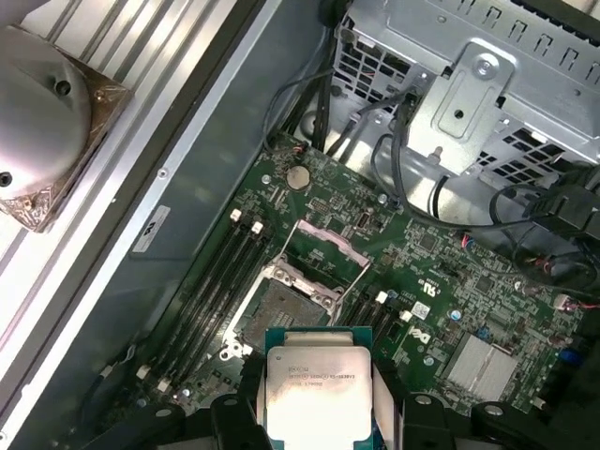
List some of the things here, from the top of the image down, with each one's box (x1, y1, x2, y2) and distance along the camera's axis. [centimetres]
- black cable: [312, 31, 337, 152], 33.2 cm
- black cable: [262, 69, 334, 153], 28.8 cm
- black cable: [280, 80, 320, 135], 33.9 cm
- black cable: [326, 92, 405, 163], 29.1 cm
- black cable: [392, 96, 532, 232], 25.1 cm
- black cable: [370, 133, 397, 200], 32.1 cm
- green motherboard: [135, 137, 581, 413], 30.8 cm
- black cable: [431, 175, 450, 219], 32.0 cm
- black cable: [488, 185, 547, 249], 30.4 cm
- black cable: [512, 226, 598, 298], 30.6 cm
- black cable: [548, 251, 598, 287], 29.2 cm
- black cable: [76, 339, 145, 427], 28.9 cm

